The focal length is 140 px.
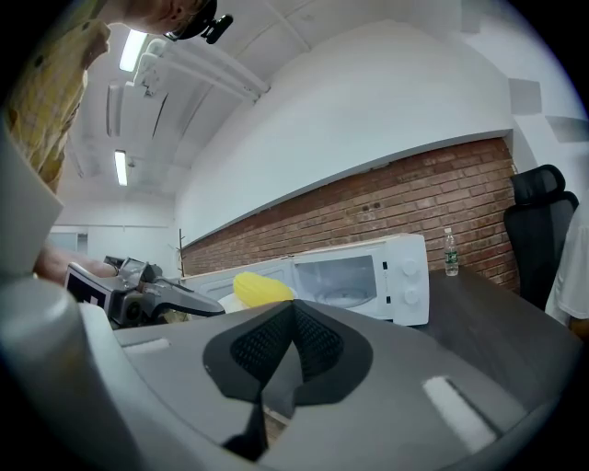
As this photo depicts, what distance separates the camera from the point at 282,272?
18.76 inches

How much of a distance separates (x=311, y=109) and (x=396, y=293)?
1.247 m

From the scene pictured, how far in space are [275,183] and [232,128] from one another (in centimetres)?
130.7

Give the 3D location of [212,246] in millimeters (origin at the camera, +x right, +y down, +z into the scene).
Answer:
(-1314, 196, 2008)

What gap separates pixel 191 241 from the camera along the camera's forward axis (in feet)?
7.467

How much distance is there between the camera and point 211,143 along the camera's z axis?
1878mm

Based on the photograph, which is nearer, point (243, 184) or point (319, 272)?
point (319, 272)

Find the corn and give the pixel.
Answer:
(263, 289)

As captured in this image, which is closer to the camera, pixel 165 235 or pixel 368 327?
pixel 368 327

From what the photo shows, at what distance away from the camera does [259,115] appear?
1189 mm

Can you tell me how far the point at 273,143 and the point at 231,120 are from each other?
120.3 centimetres

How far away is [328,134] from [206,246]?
2.375 m

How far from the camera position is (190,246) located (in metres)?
2.775

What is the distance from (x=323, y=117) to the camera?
80.5cm

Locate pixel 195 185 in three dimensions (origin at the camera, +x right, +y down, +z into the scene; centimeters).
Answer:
(-185.0, -90.0, 218.6)

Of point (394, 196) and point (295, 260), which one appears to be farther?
point (394, 196)

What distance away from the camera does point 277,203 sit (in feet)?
3.769

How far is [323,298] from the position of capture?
1.735ft
